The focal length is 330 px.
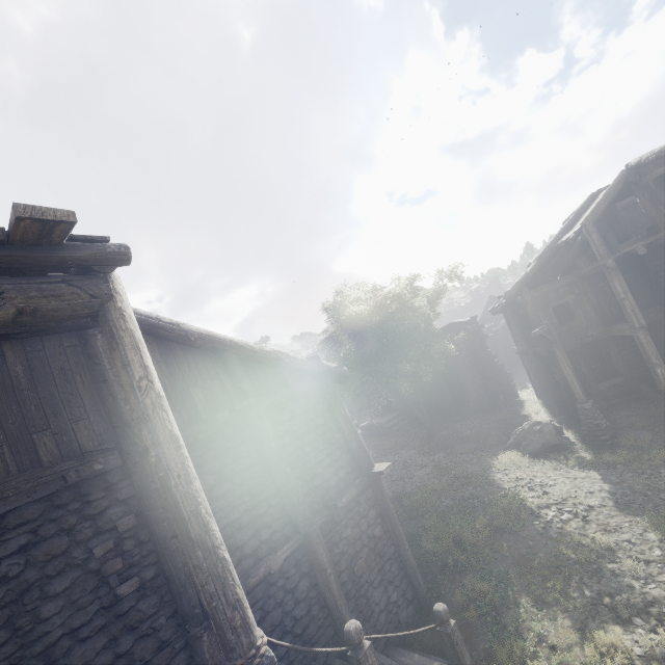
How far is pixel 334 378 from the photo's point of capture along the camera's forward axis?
9539mm

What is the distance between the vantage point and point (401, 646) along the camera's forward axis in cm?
766

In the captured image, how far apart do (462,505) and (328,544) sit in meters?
6.45

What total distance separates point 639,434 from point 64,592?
57.7ft

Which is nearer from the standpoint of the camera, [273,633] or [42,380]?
[42,380]

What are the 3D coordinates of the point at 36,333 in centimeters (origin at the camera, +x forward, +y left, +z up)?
(541, 481, -1)

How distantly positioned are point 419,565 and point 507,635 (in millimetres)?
2894

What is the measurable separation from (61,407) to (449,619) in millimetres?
7676

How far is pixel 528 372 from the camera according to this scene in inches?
797

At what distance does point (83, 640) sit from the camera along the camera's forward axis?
4.54 metres

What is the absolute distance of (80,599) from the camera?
4.67m

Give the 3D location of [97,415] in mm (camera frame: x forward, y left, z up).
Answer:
(5617, 3976, -1396)

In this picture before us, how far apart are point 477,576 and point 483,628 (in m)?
1.22

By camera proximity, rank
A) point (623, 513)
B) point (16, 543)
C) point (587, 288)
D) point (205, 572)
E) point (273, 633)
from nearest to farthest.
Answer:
point (205, 572) < point (16, 543) < point (273, 633) < point (623, 513) < point (587, 288)

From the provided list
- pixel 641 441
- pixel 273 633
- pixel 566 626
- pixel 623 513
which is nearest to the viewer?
pixel 273 633

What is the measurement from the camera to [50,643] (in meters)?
4.33

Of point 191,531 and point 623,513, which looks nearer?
point 191,531

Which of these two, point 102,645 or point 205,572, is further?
point 102,645

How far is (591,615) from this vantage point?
22.5 feet

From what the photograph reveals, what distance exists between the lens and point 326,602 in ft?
22.5

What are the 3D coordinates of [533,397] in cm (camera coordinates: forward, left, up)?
(2356, -1425, -460)

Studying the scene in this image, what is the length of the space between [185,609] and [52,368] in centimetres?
445

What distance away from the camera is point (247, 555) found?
6281mm
